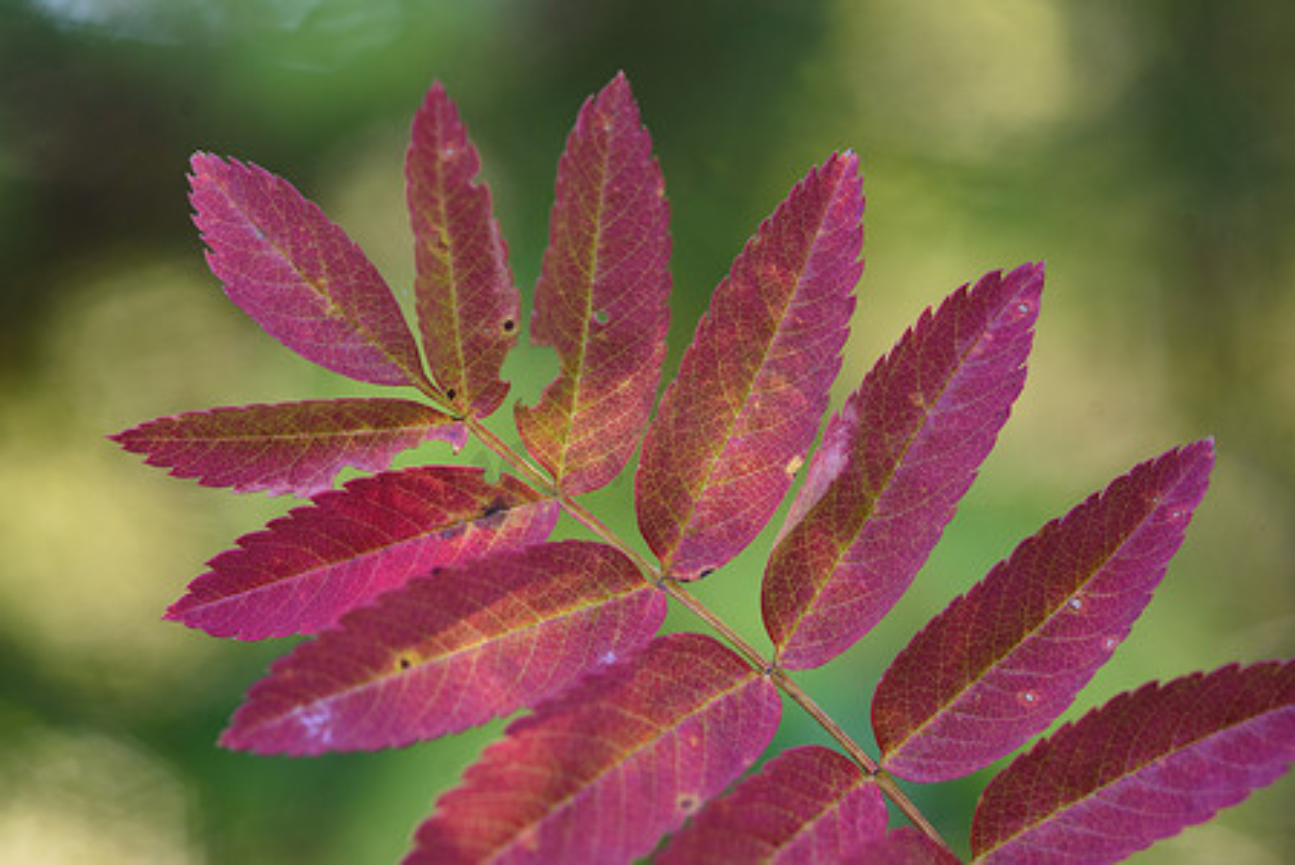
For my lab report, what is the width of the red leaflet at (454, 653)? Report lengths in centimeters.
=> 1.3 centimeters.
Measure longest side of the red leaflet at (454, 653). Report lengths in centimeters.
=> 4.0 centimeters.
